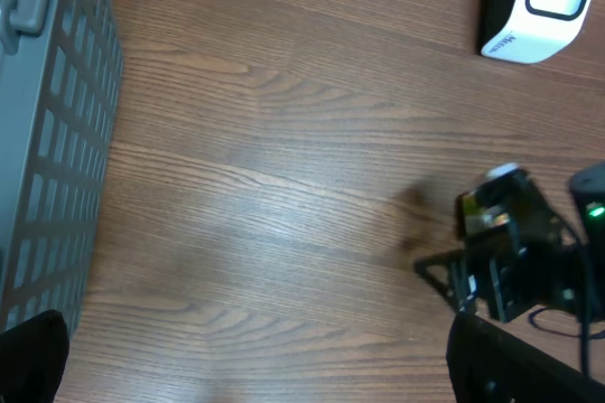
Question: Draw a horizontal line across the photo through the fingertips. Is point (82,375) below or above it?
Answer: below

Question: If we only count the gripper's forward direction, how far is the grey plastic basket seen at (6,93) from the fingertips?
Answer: 106 millimeters

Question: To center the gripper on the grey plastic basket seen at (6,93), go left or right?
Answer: left

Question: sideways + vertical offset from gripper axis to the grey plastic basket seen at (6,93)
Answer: left 117 millimeters / up 43 millimeters

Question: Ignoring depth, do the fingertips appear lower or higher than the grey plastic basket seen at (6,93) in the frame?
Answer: lower

